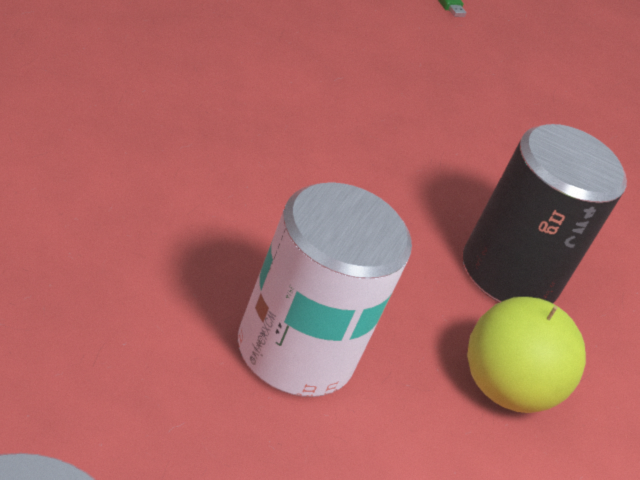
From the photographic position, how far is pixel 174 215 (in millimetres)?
787

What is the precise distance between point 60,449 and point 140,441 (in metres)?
0.04

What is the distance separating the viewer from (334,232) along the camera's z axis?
650mm

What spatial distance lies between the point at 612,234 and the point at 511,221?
16.8 cm

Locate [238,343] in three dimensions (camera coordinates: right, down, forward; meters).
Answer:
(-0.049, 0.062, 0.716)

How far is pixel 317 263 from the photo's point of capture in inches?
25.01

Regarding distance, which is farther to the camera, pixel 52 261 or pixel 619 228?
pixel 619 228

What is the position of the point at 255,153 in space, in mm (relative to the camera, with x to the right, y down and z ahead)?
(-46, -62, 859)

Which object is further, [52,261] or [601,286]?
[601,286]

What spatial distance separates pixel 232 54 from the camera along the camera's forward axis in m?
0.94

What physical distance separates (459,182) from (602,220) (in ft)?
0.51

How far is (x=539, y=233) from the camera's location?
772 mm

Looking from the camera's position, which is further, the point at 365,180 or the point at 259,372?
the point at 365,180

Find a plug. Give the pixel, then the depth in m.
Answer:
(453, 7), 1.085 m

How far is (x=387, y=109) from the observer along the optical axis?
948 mm

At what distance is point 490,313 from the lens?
73.3 centimetres

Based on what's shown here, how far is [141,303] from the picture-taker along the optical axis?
722mm

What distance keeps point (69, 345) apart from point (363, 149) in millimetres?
307
